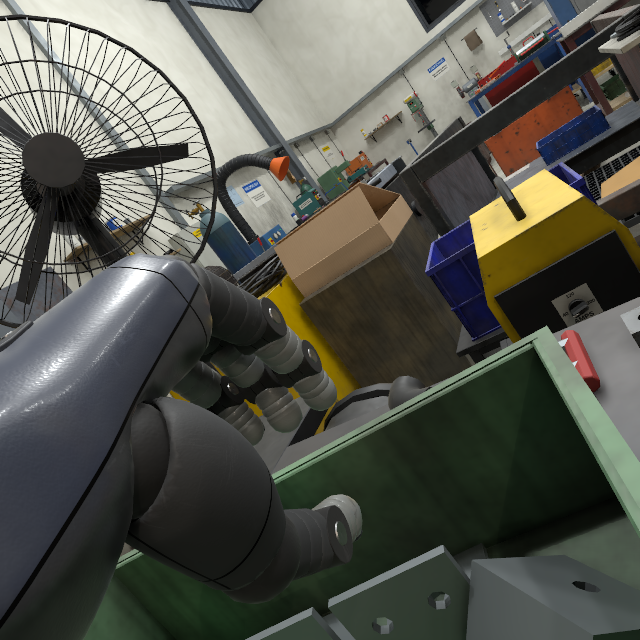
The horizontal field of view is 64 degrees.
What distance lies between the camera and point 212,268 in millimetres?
2616

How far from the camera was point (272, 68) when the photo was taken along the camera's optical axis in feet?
33.09

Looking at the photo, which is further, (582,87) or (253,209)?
(253,209)

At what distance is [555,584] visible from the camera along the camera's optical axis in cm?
23.0

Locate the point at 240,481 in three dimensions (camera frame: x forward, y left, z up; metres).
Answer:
(0.102, 0.016, -0.032)

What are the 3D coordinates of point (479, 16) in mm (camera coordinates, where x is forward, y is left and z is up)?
(9249, -2889, 5498)

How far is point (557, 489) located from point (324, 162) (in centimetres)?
1019.4

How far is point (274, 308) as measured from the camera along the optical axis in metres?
0.18

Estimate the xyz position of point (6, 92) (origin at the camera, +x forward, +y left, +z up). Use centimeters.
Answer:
(487.4, 299.2, 217.2)

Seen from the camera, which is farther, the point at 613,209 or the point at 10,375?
the point at 613,209

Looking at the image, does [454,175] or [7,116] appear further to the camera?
[454,175]

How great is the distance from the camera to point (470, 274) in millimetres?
1442

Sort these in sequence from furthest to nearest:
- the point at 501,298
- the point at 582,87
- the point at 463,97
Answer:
1. the point at 463,97
2. the point at 582,87
3. the point at 501,298

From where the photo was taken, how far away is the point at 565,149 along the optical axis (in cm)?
321.9

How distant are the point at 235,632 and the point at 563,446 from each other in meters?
0.27

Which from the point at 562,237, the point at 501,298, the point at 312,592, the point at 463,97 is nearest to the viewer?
the point at 312,592

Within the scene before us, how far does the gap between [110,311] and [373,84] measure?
11358 millimetres

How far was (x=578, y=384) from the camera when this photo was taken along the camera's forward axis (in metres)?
0.21

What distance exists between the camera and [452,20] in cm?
941.3

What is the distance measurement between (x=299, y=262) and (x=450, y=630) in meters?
1.99

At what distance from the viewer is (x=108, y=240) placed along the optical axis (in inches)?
42.82

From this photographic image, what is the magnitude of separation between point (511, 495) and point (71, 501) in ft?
0.92

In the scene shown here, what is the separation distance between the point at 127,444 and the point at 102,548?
0.65 inches
